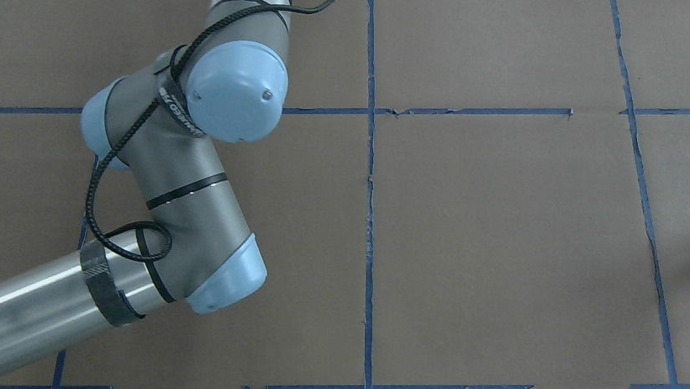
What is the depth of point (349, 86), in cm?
90.9
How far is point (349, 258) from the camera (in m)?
0.82
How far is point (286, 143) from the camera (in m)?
0.88
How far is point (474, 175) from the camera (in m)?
0.86
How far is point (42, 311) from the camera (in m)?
0.48
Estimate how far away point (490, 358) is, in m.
0.77
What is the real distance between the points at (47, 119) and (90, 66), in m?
0.11
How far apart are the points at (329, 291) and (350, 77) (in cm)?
33.6
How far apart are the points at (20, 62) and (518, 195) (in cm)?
80.0
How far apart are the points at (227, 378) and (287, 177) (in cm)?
28.4
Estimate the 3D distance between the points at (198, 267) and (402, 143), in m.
0.43
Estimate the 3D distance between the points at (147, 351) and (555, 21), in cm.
78.5
